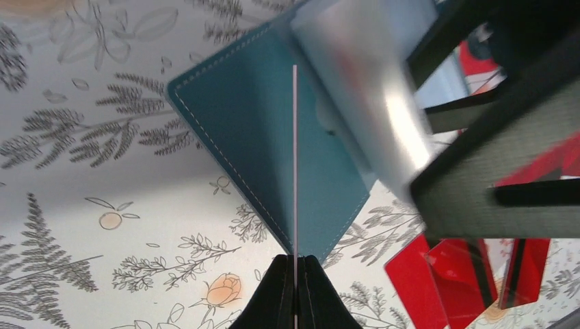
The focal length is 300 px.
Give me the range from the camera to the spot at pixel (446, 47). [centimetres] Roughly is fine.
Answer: The depth is 11 cm.
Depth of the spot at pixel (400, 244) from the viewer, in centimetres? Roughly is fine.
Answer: Depth: 19 cm.
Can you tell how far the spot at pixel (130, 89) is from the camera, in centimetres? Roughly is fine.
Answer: Somewhere near 13 cm.
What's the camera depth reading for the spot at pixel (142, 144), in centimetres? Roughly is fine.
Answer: The depth is 13 cm.
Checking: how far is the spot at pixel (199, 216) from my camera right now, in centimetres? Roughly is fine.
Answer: Around 14 cm.
